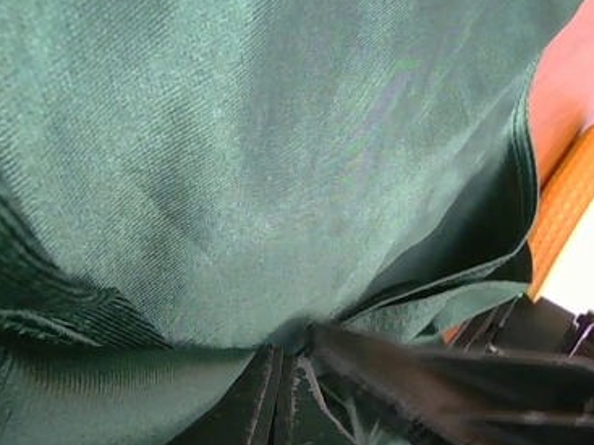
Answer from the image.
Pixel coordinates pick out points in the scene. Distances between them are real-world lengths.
If I drew a straight line from point (267, 156) to point (245, 246), how long would it be? A rough figure will do. -> Around 19 millimetres
So how much further back is point (513, 41) than point (245, 246), then? A rough figure will do. -> Around 63 millimetres
depth check: point (267, 156) beyond point (468, 369)? Return a boolean. -> False
From where this photo was taken, how far away is point (297, 15)? A rough figure will do. -> Around 108 millimetres
So how far away from us is point (258, 355) in this picture? A rough figure will do. -> Around 138 millimetres
